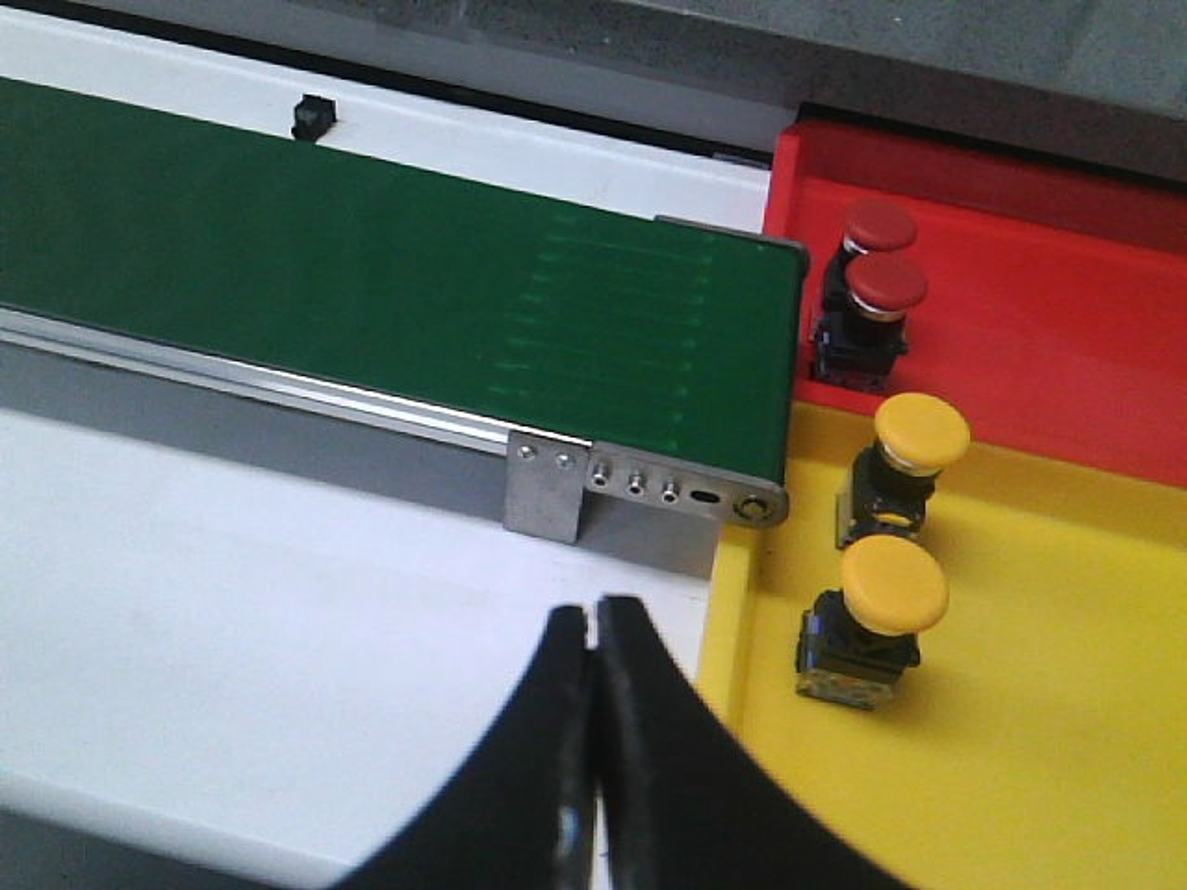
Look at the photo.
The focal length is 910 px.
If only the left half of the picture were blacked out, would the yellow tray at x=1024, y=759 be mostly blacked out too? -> No
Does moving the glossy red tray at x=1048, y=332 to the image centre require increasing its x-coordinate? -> No
